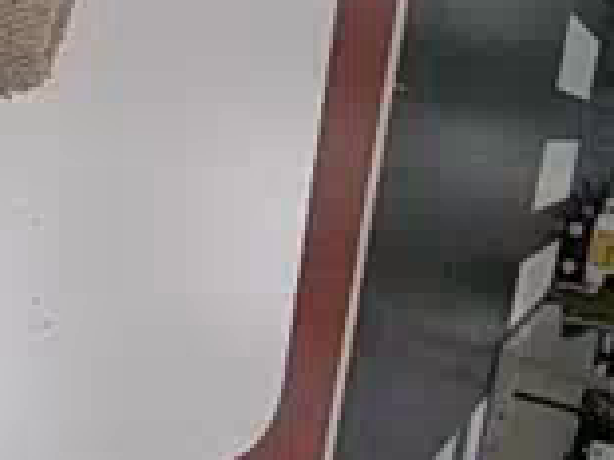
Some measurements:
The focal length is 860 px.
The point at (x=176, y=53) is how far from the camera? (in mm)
426 mm
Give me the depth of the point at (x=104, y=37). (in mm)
375 mm
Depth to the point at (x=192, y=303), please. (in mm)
485 mm
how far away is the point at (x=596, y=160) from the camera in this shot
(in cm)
979.8 cm
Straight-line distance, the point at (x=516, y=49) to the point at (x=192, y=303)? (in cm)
483.0 cm
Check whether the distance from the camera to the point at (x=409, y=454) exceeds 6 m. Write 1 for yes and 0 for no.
0
